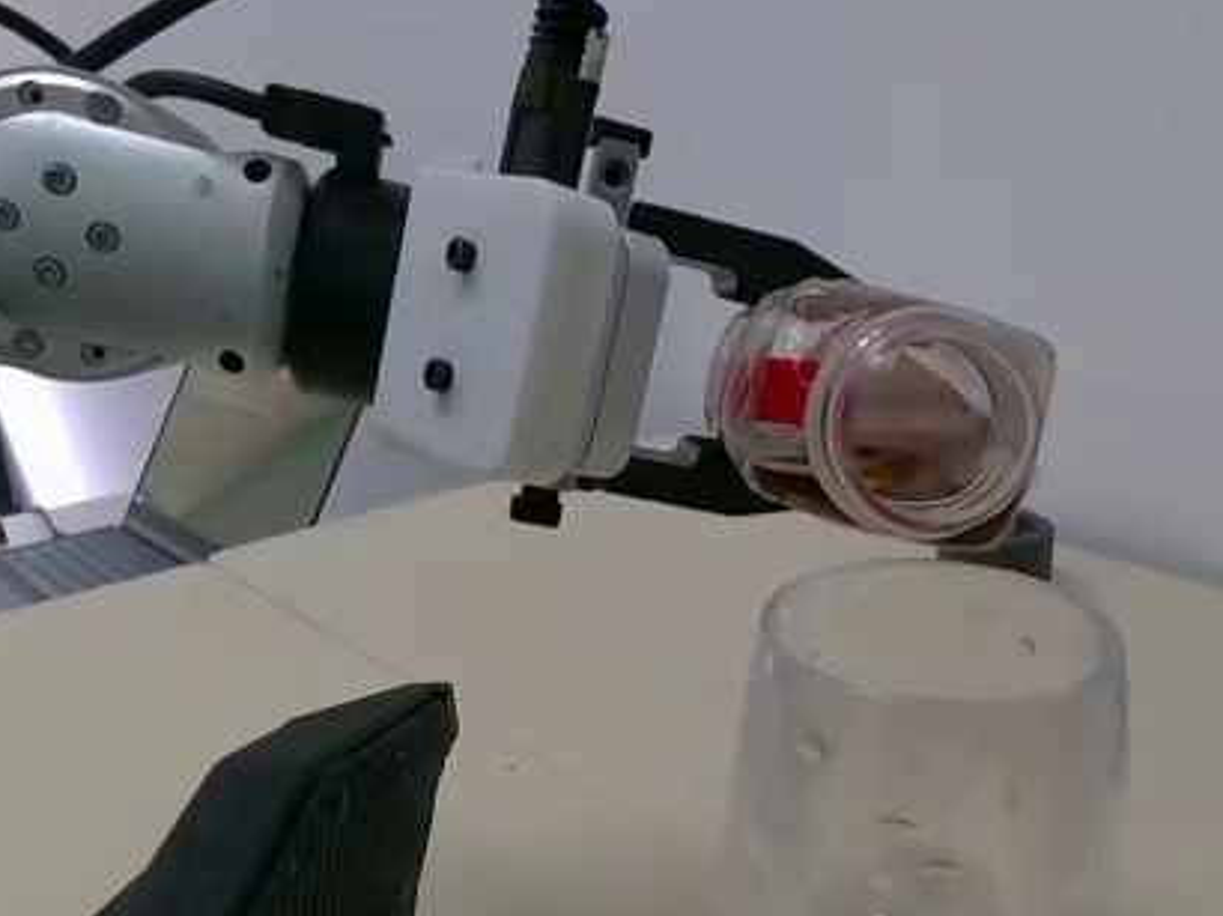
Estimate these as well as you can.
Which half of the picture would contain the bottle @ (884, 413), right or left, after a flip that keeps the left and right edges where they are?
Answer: right
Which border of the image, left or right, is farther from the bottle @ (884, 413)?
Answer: left
